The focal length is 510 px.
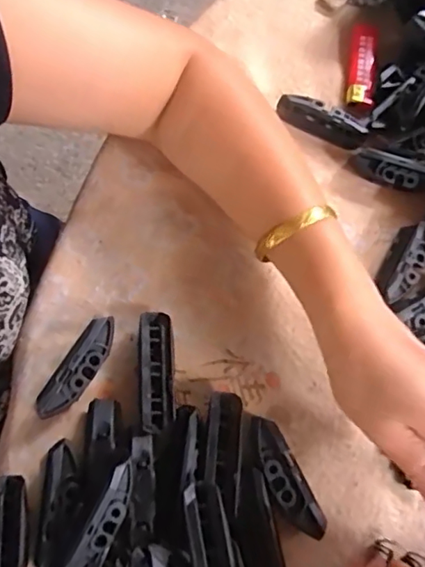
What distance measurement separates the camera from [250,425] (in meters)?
0.332

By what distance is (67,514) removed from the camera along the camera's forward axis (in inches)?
11.66

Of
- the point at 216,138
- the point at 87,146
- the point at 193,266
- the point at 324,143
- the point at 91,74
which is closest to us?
the point at 91,74

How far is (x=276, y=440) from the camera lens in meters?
0.316

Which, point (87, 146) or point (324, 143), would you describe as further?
point (87, 146)

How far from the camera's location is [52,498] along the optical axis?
289mm

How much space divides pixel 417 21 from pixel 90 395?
371mm

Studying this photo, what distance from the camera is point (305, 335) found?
0.357 meters

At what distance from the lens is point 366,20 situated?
42.9 cm

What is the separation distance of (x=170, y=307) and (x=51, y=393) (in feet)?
0.313

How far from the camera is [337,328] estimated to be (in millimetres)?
288

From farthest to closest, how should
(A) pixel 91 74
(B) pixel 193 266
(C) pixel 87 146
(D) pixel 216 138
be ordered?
(C) pixel 87 146
(B) pixel 193 266
(D) pixel 216 138
(A) pixel 91 74

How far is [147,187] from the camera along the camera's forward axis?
36.8 cm

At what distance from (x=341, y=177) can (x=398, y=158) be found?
4.2cm

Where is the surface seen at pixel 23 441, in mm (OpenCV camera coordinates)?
(-118, 98, 317)

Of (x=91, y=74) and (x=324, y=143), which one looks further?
(x=324, y=143)

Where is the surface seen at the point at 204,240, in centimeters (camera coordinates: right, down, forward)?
(-0.6, -3.1, 36.5)

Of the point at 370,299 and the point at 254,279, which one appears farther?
the point at 254,279

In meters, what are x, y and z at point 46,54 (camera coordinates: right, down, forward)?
(-0.087, -0.121, 0.252)

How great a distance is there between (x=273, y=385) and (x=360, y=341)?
0.278 ft

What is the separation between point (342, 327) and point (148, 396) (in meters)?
0.124

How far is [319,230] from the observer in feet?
0.978

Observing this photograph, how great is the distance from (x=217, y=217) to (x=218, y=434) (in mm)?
149
